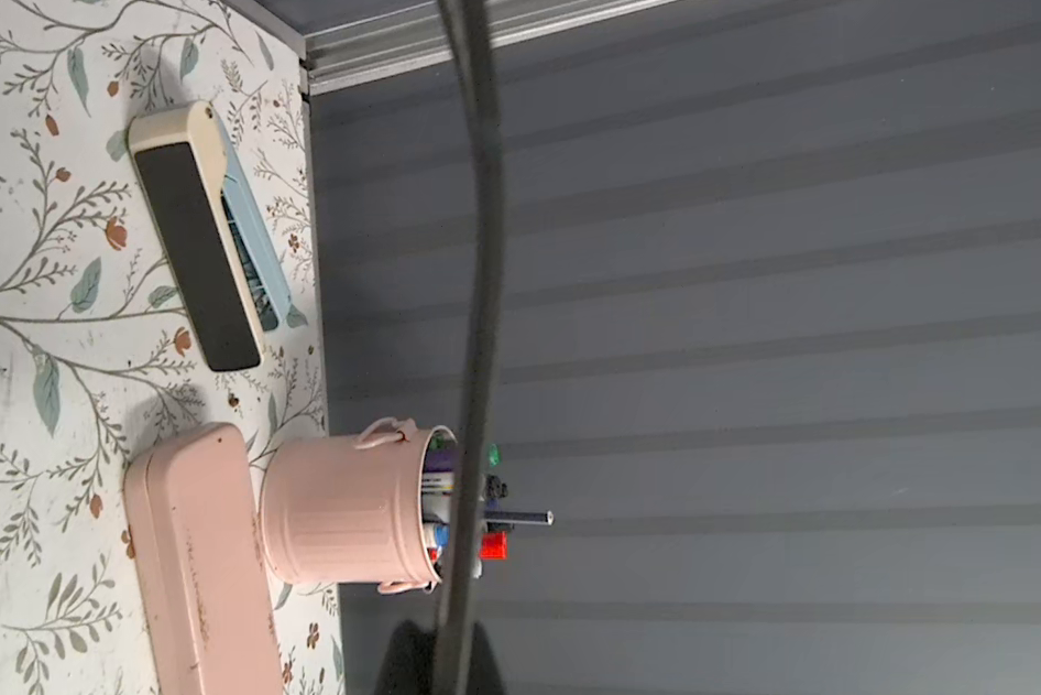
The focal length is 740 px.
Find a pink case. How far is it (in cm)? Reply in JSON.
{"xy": [186, 485], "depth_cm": 38.7}
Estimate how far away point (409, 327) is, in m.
0.642
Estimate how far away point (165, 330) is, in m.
0.429
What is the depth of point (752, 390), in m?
0.542
